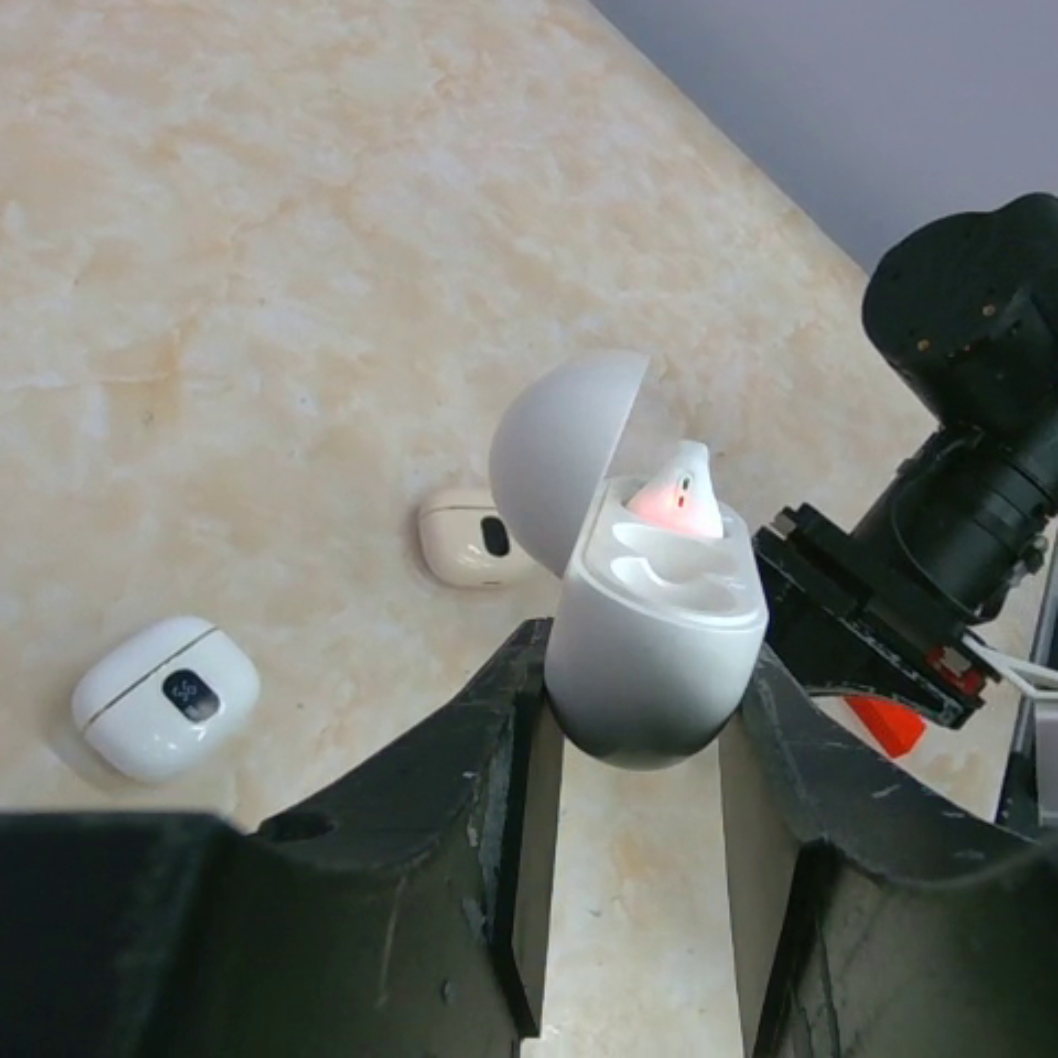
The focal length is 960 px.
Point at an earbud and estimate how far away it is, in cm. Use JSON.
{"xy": [677, 505], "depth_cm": 11.5}
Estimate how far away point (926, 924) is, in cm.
4.5
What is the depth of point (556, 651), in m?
0.11
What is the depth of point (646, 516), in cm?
11.4
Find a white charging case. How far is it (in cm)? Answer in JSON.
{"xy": [657, 633], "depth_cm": 10.2}
